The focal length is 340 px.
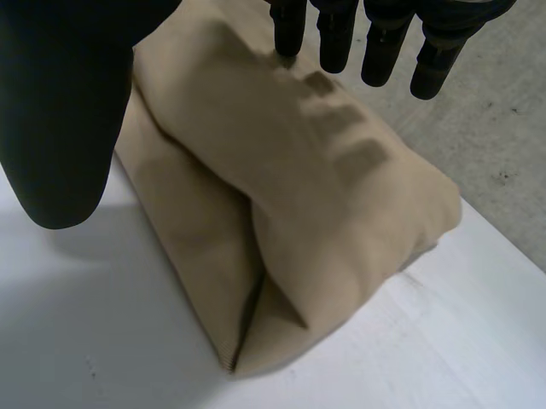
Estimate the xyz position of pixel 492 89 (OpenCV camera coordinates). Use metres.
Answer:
(0.408, -0.205, 0.610)

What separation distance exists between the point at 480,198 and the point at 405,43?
353 millimetres

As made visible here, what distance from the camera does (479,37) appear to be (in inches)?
24.31

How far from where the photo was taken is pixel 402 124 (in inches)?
28.07

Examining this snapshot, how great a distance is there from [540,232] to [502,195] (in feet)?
0.279

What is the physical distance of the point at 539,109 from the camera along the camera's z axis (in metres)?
0.571

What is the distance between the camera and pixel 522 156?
23.20 inches

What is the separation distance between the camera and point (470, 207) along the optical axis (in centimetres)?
62.8

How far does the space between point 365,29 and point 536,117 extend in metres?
0.385

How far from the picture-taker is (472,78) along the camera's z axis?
629 mm

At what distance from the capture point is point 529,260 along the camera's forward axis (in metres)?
0.578

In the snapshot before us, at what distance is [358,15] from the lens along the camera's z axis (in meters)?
0.756

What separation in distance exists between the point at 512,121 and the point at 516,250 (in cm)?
23.0

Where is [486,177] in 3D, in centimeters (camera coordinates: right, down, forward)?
(40.6, -4.5, 62.5)

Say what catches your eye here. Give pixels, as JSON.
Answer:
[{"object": "beige garment", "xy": [290, 205]}]
